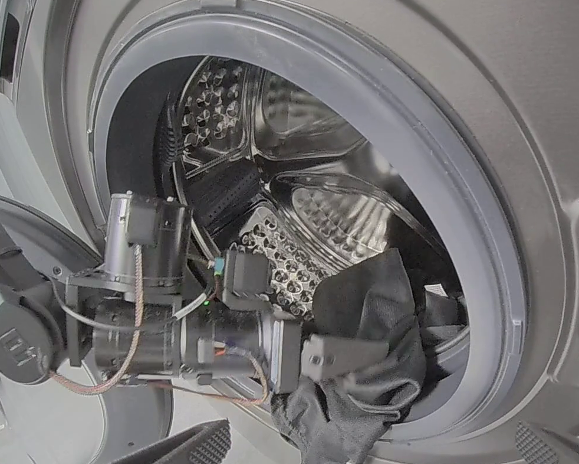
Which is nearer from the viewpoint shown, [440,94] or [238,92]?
[440,94]

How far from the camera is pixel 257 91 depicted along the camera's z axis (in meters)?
0.496

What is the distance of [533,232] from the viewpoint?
0.251 ft

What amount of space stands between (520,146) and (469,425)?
0.162m

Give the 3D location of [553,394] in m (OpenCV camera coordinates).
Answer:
(0.119, 0.075, 0.094)

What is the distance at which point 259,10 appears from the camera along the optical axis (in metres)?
0.095

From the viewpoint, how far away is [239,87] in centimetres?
47.7

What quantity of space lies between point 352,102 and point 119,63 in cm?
13.4

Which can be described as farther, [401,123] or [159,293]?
[159,293]

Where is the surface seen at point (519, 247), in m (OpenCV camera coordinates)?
(0.074, 0.003, 0.081)

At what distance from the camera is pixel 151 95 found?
19.1cm

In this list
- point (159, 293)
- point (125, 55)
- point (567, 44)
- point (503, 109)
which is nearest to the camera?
point (567, 44)

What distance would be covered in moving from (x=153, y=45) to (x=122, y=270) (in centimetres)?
12.4

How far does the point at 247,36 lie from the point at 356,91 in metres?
0.045

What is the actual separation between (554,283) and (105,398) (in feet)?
1.422

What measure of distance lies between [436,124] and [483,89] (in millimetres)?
17

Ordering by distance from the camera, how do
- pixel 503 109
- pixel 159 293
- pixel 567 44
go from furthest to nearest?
pixel 159 293 > pixel 503 109 > pixel 567 44

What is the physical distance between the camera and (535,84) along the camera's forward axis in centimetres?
5.9

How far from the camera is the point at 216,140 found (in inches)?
19.54

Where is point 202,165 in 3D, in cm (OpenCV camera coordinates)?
(-13.9, -10.5, 49.1)

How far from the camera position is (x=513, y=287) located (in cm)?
8.5

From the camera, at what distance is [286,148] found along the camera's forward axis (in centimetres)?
50.7
